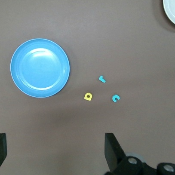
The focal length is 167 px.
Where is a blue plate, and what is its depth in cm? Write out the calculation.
Location: (40, 67)
Opposite edges: (10, 68), (69, 68)
Span in pixels = 69 − 10 = 59 px
Physical span ≈ 19.8 cm
Distance = focal length × physical span / span in pixels = 167 × 19.8 / 59 = 56.0 cm
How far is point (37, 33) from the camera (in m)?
0.56
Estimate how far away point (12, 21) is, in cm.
56.1
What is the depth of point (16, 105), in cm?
59.5
